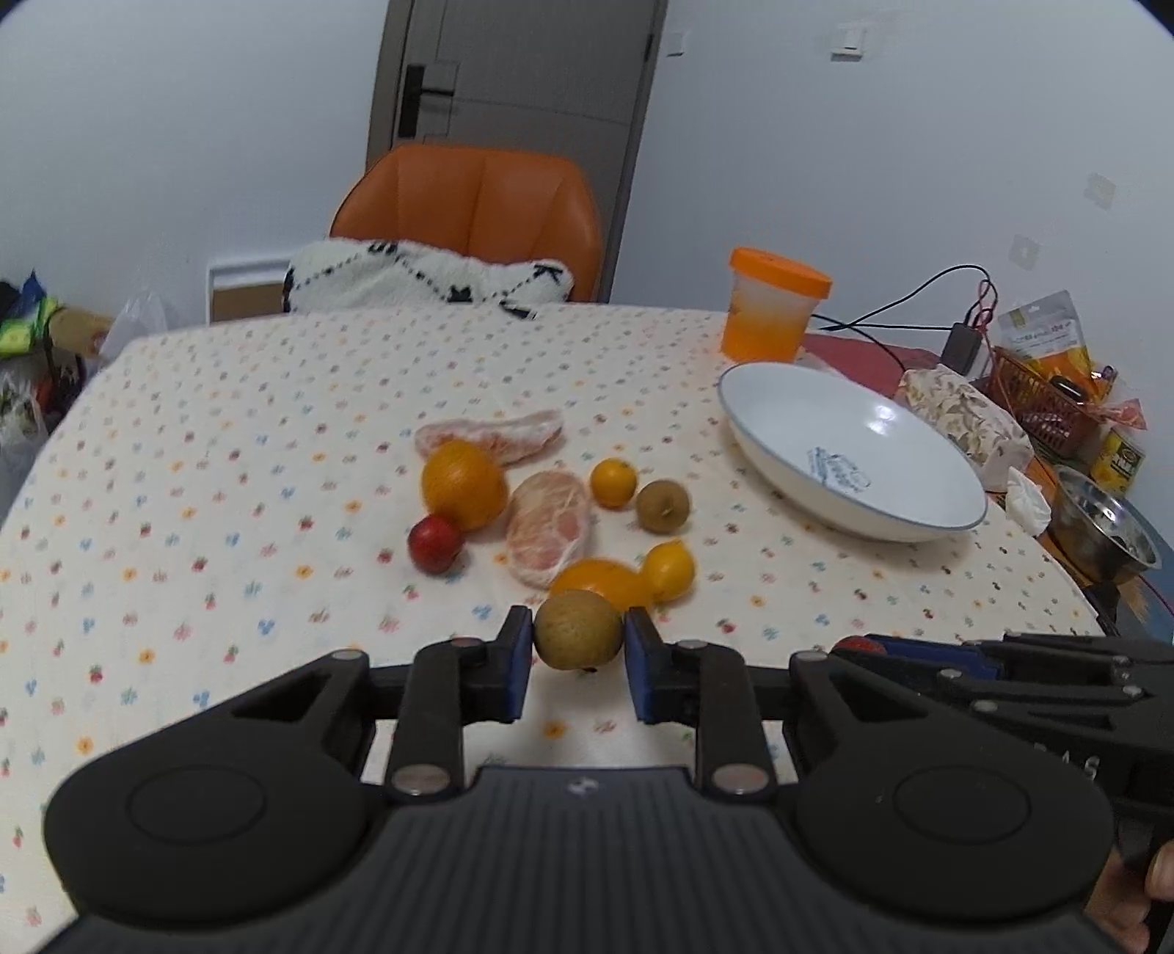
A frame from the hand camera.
Q: If things can only be pushed leftward in the camera's view, which of the orange-lidded jar or the red fruit near <434, 541> should be pushed to widen the gap between them?
A: the red fruit
Q: Is more or less of the orange-lidded jar found on the photo's left half than on its right half?
A: less
Q: If the camera rolled a half turn around its lens axis, which side of the image would the white bowl near <845, 452> be on, right or left?
A: left
Q: If the brownish round fruit near <577, 624> and the red fruit near <434, 541> swapped places, would the brownish round fruit near <577, 624> look smaller to the camera afterward?
A: yes
